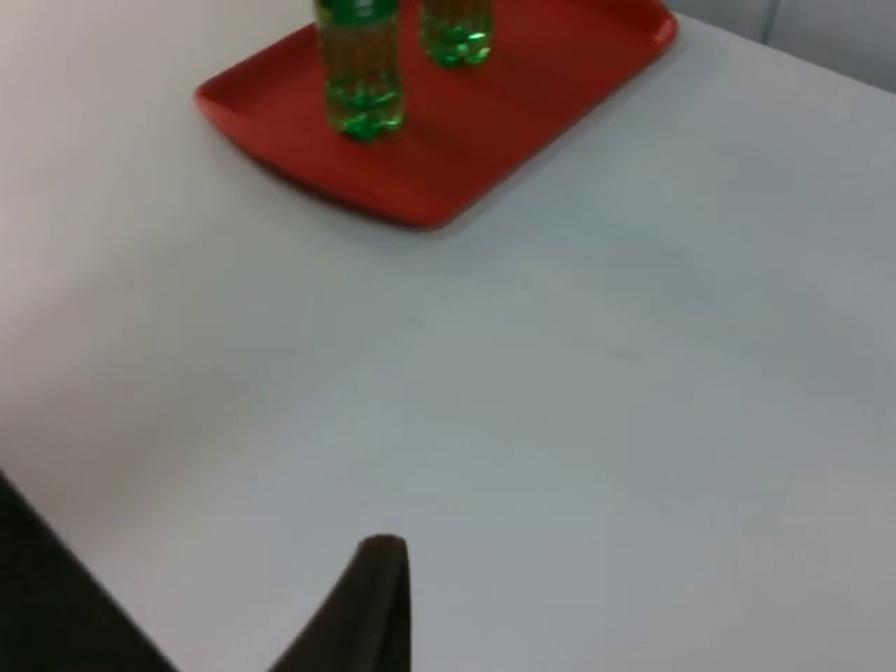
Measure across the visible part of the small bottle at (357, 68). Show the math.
Physical span ≈ 5.3 cm
Opposite edges: (325, 71), (398, 66)
Apparent span = sqrt((398 - 325)^2 + (71 - 66)^2) = 73 px
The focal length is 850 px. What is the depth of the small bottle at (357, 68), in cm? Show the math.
Distance from the camera = focal length * physical span / apparent span = 850 * 5.3 / 73 = 61.7 cm
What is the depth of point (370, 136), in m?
0.66
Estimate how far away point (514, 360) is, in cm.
51.7
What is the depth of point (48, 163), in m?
0.65
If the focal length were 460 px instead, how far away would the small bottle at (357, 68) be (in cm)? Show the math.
Distance from the camera = focal length * physical span / apparent span = 460 * 5.3 / 73 = 33.4 cm
